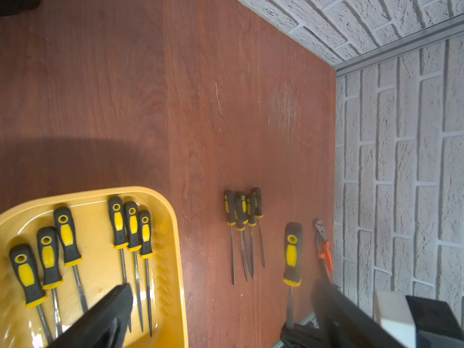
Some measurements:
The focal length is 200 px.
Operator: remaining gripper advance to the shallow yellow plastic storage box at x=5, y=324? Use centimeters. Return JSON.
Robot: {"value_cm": 3.8}
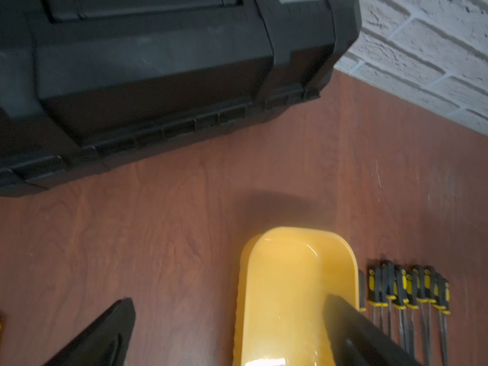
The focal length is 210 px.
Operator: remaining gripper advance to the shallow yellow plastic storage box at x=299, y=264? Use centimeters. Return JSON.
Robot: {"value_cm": 18.0}
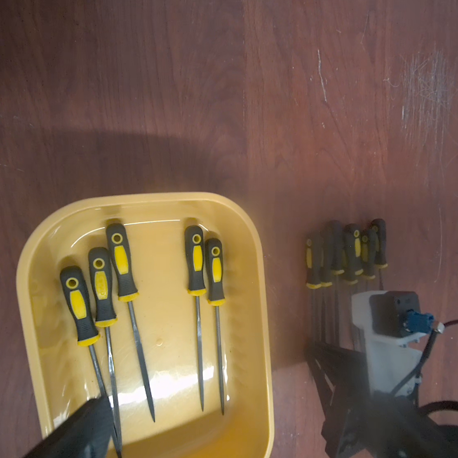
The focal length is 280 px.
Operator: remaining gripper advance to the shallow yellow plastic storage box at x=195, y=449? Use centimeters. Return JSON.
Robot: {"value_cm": 9.6}
